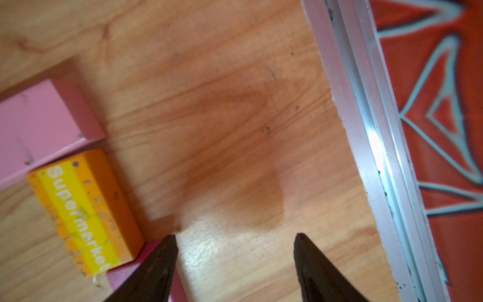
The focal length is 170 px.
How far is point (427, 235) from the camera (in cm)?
16.0
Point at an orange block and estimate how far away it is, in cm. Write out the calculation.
Pixel: (76, 186)
Endpoints: (63, 159), (112, 267)
Apparent span = sqrt((112 - 63)**2 + (267 - 159)**2) = 119 px
Physical span ~ 5.8 cm
Depth = focal length * physical span / apparent span = 170 * 5.8 / 119 = 8.3 cm
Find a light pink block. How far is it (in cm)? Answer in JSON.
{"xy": [49, 124], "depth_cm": 7.9}
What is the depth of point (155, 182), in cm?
10.3
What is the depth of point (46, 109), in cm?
7.8
